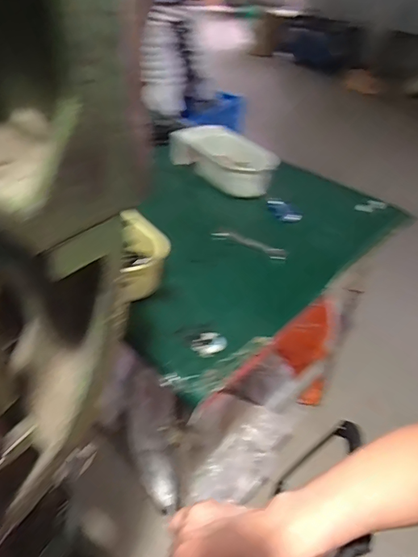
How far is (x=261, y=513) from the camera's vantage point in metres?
0.356

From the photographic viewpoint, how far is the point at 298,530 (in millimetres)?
350

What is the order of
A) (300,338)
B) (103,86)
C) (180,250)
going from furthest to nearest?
(300,338) → (180,250) → (103,86)

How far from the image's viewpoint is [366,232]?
3.739ft

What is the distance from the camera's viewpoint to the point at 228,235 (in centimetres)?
96.0

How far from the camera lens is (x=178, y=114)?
6.992ft

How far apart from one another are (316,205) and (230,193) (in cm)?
22.6

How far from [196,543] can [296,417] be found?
1.315m

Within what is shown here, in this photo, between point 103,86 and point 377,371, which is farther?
point 377,371

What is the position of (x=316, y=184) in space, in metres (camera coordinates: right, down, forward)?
(0.280, -0.247, 1.150)

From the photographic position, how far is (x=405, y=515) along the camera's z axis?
1.167ft

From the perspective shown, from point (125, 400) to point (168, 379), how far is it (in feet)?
2.206

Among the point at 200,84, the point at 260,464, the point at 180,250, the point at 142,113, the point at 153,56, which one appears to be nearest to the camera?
the point at 142,113

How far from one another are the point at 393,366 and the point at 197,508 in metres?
1.532

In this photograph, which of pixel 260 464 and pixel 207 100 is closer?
pixel 260 464

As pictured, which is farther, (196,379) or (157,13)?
(157,13)

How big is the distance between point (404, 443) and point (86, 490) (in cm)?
106.3

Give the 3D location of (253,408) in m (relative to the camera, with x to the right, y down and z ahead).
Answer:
(0.120, 0.356, 1.206)

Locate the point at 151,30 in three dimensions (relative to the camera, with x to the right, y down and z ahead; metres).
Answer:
(-0.260, -1.129, 2.006)

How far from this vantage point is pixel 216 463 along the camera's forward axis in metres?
1.130

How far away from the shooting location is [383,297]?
1.614m

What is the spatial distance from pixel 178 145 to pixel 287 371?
85.0 cm

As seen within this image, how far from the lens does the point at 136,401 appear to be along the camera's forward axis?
4.230ft
